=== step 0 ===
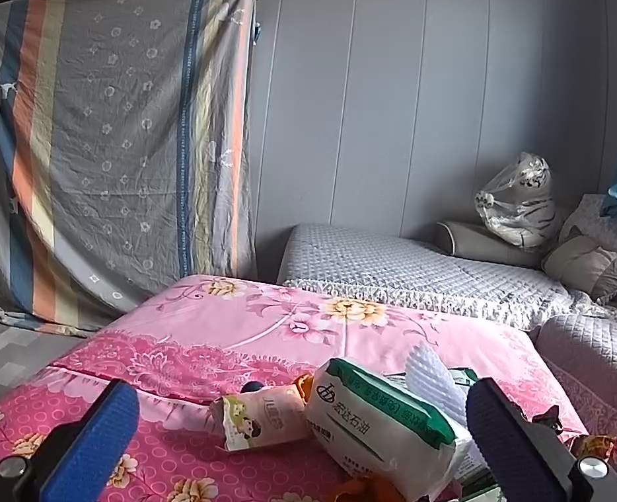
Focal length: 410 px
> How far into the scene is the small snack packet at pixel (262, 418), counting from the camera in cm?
37.5 cm.
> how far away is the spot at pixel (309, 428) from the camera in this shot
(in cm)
38.7 cm.
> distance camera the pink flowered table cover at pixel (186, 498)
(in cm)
29.0 cm.
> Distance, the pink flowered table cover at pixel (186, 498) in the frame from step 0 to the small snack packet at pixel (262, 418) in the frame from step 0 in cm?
11.3 cm.
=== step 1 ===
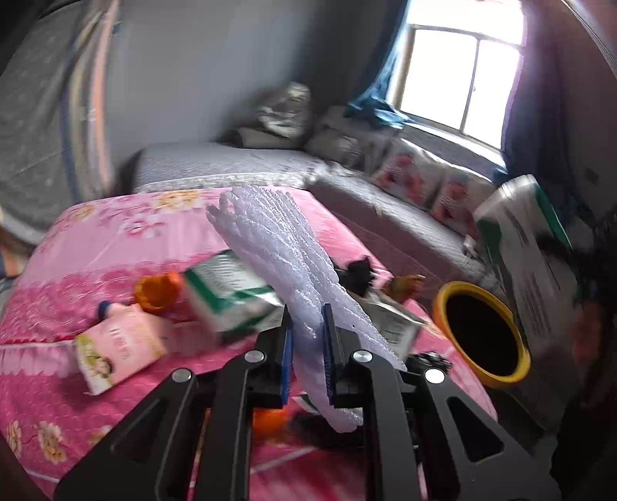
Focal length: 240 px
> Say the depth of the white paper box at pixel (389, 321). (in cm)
25.0 cm.
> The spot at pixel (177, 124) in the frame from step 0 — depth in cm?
155.9 cm.
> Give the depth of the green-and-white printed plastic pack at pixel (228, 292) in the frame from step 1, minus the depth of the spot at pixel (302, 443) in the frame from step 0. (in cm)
-14.7 cm.
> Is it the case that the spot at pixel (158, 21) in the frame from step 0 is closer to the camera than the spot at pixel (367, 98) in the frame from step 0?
Yes.
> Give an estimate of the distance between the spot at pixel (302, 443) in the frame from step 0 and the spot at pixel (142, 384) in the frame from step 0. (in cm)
21.0 cm.
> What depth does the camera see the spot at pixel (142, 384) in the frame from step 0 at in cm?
45.0 cm.
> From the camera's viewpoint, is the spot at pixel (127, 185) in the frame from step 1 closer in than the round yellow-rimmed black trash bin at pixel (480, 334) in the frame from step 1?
No.
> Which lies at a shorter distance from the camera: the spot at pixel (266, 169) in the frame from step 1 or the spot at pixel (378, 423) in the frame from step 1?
The spot at pixel (378, 423) in the frame from step 1.
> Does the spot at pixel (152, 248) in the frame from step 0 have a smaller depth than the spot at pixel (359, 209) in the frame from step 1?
No.
